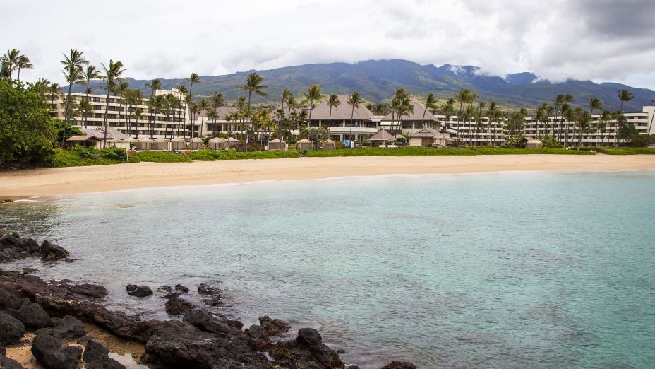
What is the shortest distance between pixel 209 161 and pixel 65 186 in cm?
1968

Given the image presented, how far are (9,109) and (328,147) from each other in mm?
44844

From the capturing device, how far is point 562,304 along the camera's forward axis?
11.9m

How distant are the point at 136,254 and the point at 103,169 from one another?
29936mm

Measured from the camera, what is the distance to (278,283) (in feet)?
41.9

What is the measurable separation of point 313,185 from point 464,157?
113 feet

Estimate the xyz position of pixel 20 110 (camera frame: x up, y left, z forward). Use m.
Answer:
(5.62, 23.35, 36.92)

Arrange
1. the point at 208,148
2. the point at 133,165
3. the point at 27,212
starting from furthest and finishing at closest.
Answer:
the point at 208,148
the point at 133,165
the point at 27,212

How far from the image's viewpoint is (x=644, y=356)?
9106mm

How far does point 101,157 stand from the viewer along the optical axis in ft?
152

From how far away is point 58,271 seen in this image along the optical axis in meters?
13.0

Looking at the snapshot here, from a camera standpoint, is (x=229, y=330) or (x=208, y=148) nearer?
(x=229, y=330)

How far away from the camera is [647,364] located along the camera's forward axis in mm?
8786

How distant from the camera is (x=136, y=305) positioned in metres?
10.6

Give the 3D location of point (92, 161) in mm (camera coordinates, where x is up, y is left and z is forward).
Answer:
(2117, 21647, 45026)

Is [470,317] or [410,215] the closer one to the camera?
[470,317]

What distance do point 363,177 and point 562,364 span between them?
38.8m

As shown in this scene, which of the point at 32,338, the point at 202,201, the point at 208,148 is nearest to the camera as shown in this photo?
the point at 32,338

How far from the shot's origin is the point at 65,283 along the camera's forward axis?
460 inches

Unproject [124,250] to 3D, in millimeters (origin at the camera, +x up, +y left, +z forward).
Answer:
(-2166, 6661, 16054)

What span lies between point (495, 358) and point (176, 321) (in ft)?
18.8

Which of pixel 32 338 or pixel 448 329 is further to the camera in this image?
pixel 448 329

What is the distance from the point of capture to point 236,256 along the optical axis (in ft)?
51.7
